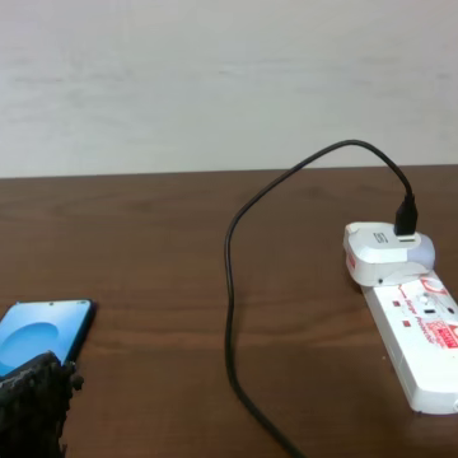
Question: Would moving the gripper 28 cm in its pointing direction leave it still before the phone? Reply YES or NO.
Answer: NO.

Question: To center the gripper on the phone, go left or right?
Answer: left

